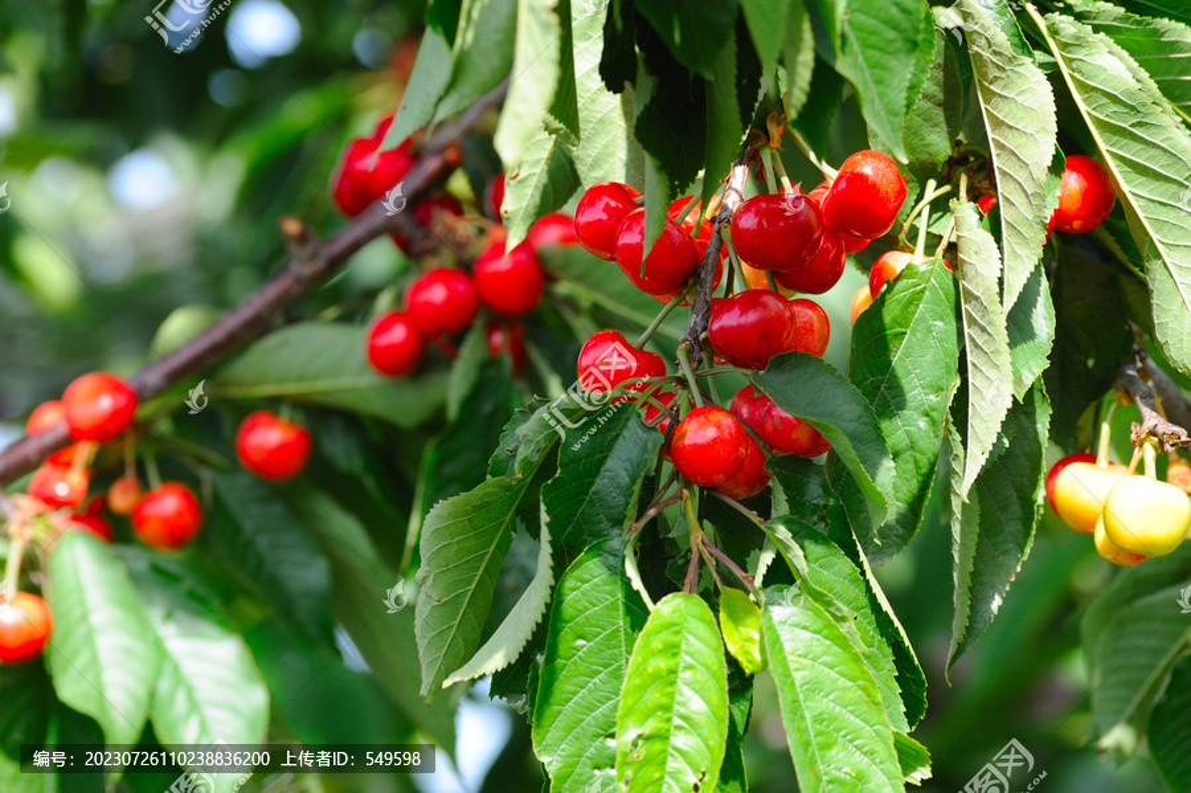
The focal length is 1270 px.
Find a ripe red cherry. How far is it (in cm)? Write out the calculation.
Pixel: (777, 232)
Opposite edges: (732, 233), (822, 229)
Span in pixels = √((822 − 732)² + (233 − 229)²) = 90 px
Real span ≈ 2.1 cm
Depth = focal length × real span / span in pixels = 1270 × 2.1 / 90 = 29.6 cm
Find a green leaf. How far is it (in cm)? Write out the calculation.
Pixel: (907, 389)
Opposite edges: (891, 556), (915, 265)
Span in pixels = √((915 − 891)² + (556 − 265)²) = 292 px
Real span ≈ 6.9 cm
Depth = focal length × real span / span in pixels = 1270 × 6.9 / 292 = 30.0 cm
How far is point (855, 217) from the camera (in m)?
0.303
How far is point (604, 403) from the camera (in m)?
0.306
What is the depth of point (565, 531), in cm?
29.7
